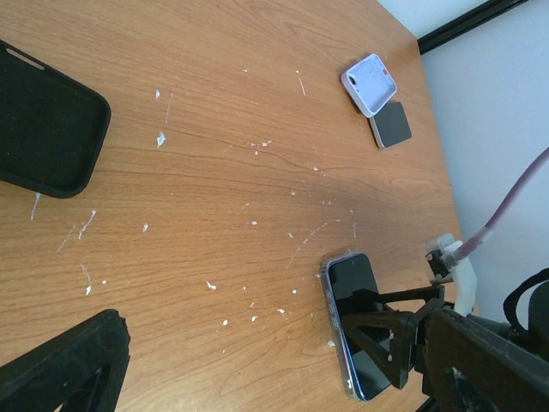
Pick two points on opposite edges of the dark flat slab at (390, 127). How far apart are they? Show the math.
Physical size ≈ 6.5 cm
Endpoints: (383, 106), (396, 143)
Size in pixels = √((396 - 383)² + (143 - 106)²) = 39 px
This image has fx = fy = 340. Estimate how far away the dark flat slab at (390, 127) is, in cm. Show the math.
Distance from the camera = focal length · physical size / size in pixels = 340 · 6.5 / 39 = 56.7 cm
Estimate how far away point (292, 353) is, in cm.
31.0
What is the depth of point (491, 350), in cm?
6.6
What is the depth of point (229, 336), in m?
0.266
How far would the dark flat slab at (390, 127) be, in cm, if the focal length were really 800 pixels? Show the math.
Distance from the camera = focal length · physical size / size in pixels = 800 · 6.5 / 39 = 133.3 cm
